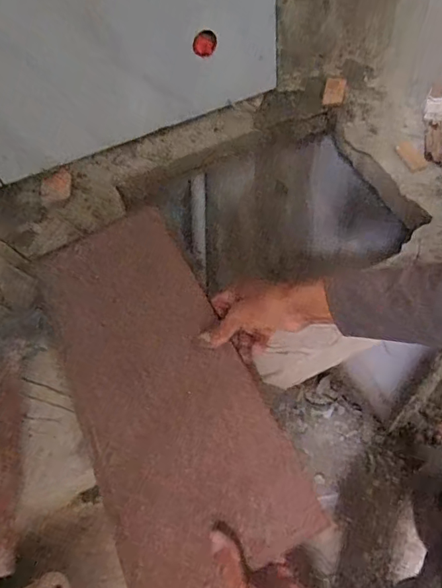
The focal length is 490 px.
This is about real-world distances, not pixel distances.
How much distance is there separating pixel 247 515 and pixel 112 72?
67.3cm

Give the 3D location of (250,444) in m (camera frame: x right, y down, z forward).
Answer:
(0.032, 0.158, 0.516)

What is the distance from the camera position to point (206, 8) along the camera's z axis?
0.756 m

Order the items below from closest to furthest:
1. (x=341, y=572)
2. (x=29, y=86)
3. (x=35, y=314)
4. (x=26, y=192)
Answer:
(x=35, y=314) < (x=29, y=86) < (x=26, y=192) < (x=341, y=572)

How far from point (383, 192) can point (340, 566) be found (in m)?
1.026

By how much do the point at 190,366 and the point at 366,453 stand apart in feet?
3.294

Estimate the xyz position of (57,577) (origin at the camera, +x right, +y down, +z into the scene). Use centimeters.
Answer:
(-14.9, 26.0, 46.2)

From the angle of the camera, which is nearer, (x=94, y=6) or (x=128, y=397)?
(x=128, y=397)

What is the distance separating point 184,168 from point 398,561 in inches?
45.00

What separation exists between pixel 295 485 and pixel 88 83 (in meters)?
0.663

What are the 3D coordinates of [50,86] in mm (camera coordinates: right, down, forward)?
(-260, -318, 751)

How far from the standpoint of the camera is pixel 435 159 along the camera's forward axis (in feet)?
2.437

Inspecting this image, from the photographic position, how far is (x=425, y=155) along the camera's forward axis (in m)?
0.749

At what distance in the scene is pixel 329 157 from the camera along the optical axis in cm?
100.0

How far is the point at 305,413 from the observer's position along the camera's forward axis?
4.874 feet

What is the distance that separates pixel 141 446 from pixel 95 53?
1.911 ft

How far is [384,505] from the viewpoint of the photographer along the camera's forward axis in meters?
1.336

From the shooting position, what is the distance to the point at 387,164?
76.4cm

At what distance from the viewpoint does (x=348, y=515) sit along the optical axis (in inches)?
53.13

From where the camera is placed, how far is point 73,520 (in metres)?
0.703

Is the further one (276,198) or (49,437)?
(276,198)

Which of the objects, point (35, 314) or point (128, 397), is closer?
point (128, 397)

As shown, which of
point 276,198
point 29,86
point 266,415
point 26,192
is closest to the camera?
point 266,415
